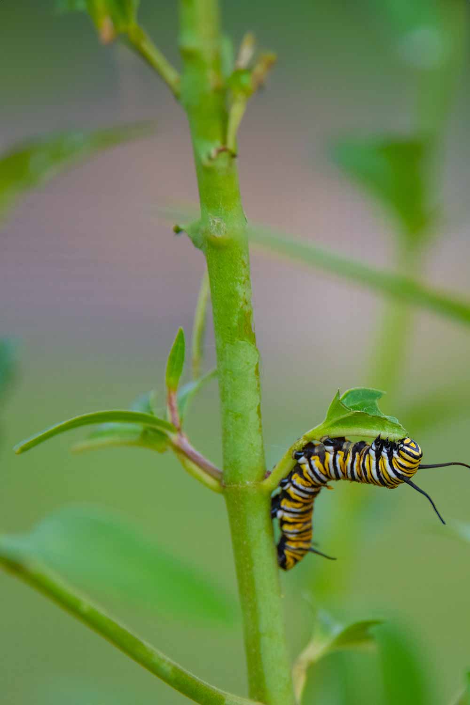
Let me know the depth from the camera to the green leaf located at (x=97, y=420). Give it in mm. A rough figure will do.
About 163 mm
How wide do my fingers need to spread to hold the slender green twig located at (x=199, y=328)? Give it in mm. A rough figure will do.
About 2 mm
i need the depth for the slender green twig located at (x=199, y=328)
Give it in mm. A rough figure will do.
About 187 mm
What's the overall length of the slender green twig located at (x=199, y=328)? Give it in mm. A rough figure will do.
About 18 mm
